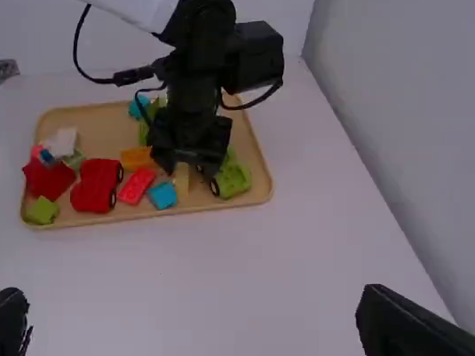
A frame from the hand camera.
depth of the wooden tray at 199,206:
51.3cm
